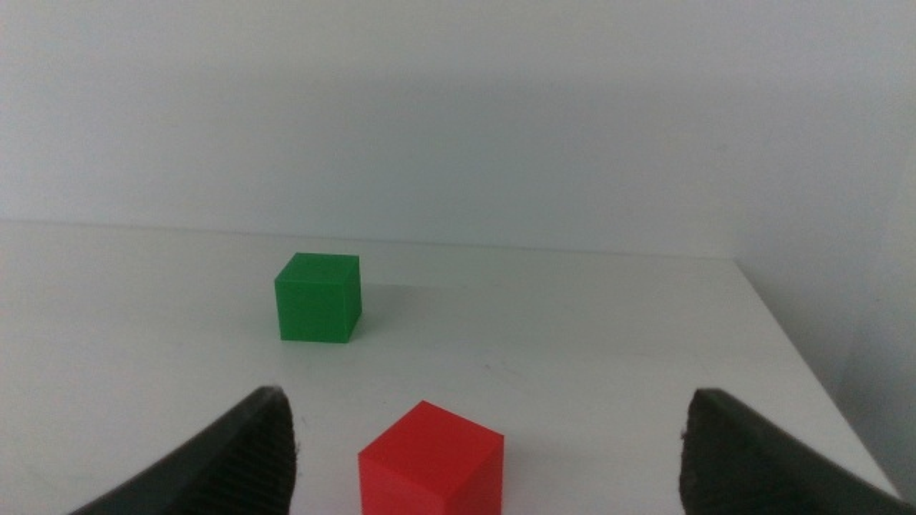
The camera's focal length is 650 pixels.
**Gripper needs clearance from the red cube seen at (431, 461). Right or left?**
right

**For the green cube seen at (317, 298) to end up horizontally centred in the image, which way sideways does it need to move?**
right

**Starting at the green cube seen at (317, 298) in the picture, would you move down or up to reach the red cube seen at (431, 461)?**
down

